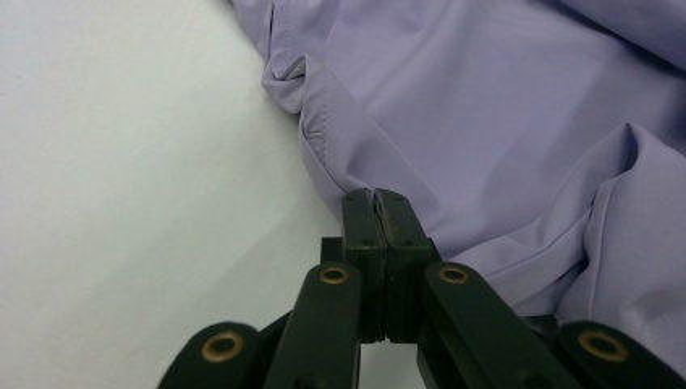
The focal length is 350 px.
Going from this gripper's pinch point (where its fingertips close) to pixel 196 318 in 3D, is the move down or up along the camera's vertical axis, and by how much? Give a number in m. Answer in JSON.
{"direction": "down", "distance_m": 0.034}

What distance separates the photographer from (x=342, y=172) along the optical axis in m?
0.13

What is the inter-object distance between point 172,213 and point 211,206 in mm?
15

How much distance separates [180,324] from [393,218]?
0.08 meters

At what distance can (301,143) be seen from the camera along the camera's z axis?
135 millimetres

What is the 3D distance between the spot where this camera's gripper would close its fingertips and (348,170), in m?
0.02

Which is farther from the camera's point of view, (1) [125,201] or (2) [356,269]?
(1) [125,201]

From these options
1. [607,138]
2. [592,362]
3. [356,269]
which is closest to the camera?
[592,362]

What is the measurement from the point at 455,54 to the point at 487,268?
0.350 feet

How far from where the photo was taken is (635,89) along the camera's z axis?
0.556 feet

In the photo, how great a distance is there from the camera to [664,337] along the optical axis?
103mm

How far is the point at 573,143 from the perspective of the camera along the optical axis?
154 millimetres

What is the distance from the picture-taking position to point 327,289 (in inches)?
2.65

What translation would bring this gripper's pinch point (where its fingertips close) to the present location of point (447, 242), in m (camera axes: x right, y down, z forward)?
(0.027, 0.009, 0.007)

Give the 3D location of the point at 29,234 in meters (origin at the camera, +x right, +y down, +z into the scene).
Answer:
(-0.116, 0.014, 0.129)

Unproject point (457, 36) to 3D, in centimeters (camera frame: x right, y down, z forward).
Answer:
(5.6, -7.7, 17.0)

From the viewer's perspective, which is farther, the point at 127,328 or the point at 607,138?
the point at 607,138

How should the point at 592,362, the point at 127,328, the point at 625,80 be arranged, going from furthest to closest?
the point at 625,80 > the point at 127,328 > the point at 592,362

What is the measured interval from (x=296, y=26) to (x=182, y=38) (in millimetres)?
59

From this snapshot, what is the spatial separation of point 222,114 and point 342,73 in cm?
5.7

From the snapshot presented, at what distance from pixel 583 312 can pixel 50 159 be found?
203 mm

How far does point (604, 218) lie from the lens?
0.12m

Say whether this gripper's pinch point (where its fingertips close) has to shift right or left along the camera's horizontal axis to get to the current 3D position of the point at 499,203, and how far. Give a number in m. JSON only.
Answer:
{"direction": "right", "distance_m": 0.050}

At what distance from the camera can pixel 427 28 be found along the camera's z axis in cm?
17.2

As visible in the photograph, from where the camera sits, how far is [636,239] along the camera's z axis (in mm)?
118

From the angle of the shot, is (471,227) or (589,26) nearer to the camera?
(471,227)

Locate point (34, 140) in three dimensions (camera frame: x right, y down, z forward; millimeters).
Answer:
(-129, -23, 146)
